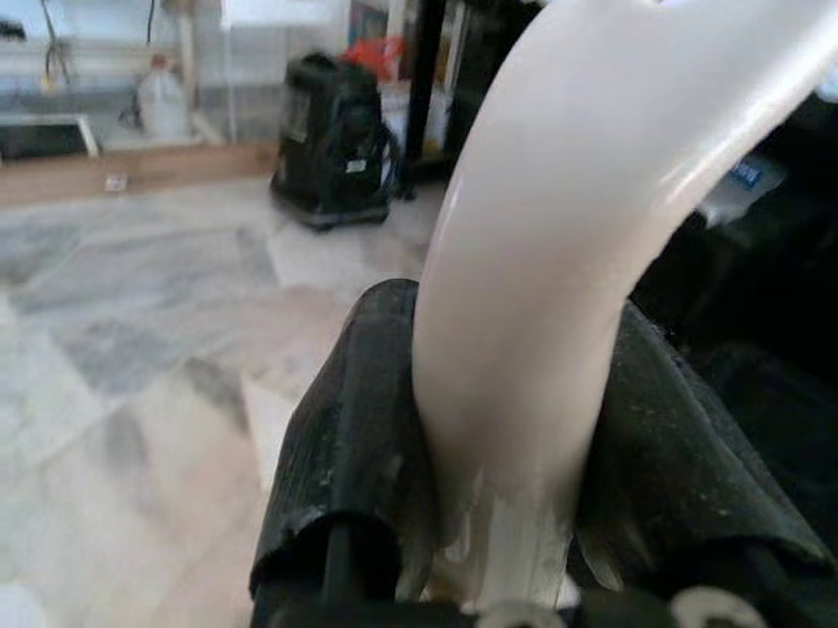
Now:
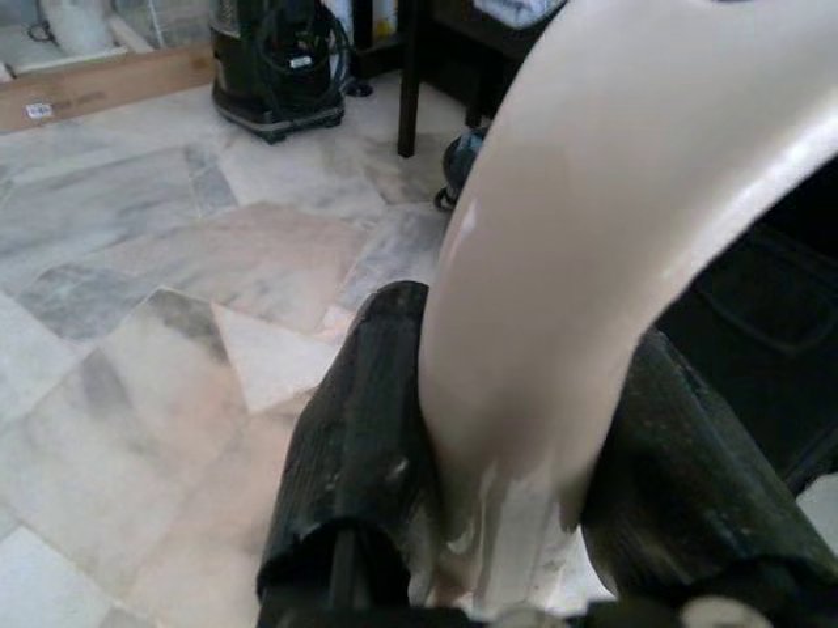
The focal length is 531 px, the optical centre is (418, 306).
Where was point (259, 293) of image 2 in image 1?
[287, 371]
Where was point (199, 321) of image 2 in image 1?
[227, 390]
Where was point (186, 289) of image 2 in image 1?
[219, 358]
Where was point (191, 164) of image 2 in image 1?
[242, 243]
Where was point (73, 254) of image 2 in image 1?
[121, 313]
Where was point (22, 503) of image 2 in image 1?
[23, 553]
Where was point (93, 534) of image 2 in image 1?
[86, 596]
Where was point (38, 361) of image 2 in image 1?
[68, 411]
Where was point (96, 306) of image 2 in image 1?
[132, 364]
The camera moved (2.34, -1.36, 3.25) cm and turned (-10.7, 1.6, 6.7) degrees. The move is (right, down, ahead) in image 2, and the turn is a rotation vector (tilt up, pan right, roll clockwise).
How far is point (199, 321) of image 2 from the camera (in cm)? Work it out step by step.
Match in image 1: (227, 390)
Lens distortion: small
Without the rotation = (227, 390) rotated by (10.7, -1.6, -6.7) degrees = (219, 313)
Disparity in x = 219 - 199 = 20 px
Pixels from centre = 219 - 418 = -199 px
Depth = (focal length · move right - pixels from centre · move ahead) / disparity = (531 · 2.34 - (-199) · 3.25) / 20 = (1242.54 - (-646.75)) / 20 = 1889.29 / 20 = 94.5 cm
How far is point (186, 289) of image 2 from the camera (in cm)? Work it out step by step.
Match in image 1: (219, 358)
Lens distortion: small
Without the rotation = (219, 358) rotated by (10.7, -1.6, -6.7) degrees = (205, 283)
Disparity in x = 205 - 186 = 19 px
Pixels from centre = 205 - 418 = -213 px
Depth = (focal length · move right - pixels from centre · move ahead) / disparity = (531 · 2.34 - (-213) · 3.25) / 19 = (1242.54 - (-692.25)) / 19 = 1934.79 / 19 = 101.8 cm
